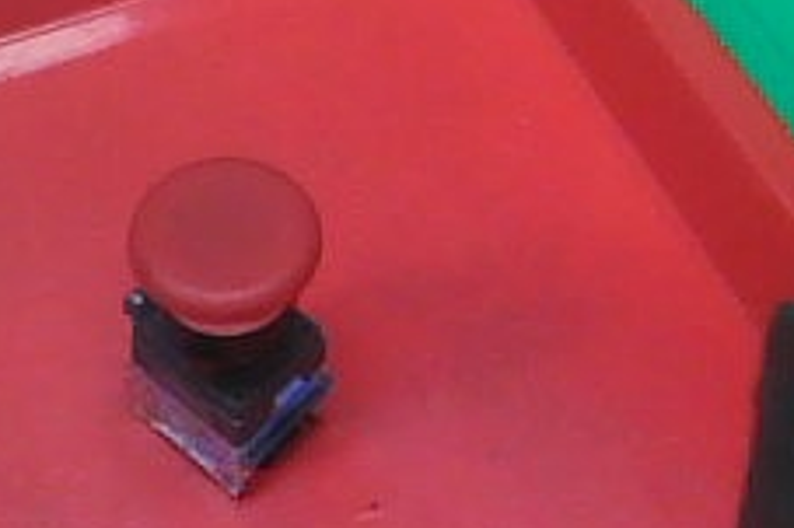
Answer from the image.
Can you tell how far the red cap is from the camera?
[A] 483 mm [B] 335 mm
Answer:
[B]
What's the minimum gripper opening that fits around the red cap?
[A] 81 mm [B] 36 mm [C] 54 mm [D] 121 mm
Answer:
[B]
